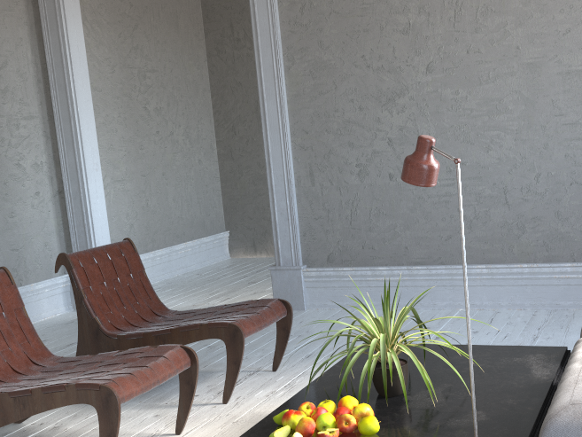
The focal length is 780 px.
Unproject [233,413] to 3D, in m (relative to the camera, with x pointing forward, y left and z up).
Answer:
(3.41, 0.25, -0.85)

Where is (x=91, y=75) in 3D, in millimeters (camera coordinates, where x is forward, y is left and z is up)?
(6659, 1626, 1166)

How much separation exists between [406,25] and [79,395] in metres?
3.13

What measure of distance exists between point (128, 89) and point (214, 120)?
53.7 inches

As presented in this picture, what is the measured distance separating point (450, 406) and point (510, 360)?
51 cm

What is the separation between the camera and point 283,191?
5.37 m

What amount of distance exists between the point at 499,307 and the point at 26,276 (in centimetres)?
341

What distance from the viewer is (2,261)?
5.71 m

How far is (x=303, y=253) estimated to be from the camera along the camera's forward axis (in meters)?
5.39

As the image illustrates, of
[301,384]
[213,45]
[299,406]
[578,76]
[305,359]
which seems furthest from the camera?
[213,45]

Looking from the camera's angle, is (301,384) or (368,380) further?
(301,384)

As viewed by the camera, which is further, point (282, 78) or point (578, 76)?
point (282, 78)

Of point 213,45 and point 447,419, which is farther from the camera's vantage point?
point 213,45

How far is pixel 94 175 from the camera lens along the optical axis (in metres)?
6.19

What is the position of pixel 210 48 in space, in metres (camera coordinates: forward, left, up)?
(8.20, 0.81, 1.73)

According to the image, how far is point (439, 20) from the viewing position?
15.7 feet

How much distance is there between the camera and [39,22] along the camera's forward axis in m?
6.12

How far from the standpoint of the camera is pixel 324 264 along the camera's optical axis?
210 inches

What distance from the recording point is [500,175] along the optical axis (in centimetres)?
473

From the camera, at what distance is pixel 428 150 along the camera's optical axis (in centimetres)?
199

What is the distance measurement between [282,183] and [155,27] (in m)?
2.86

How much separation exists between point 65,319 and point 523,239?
336cm

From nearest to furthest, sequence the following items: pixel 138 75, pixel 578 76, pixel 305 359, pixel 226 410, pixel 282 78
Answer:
1. pixel 226 410
2. pixel 305 359
3. pixel 578 76
4. pixel 282 78
5. pixel 138 75
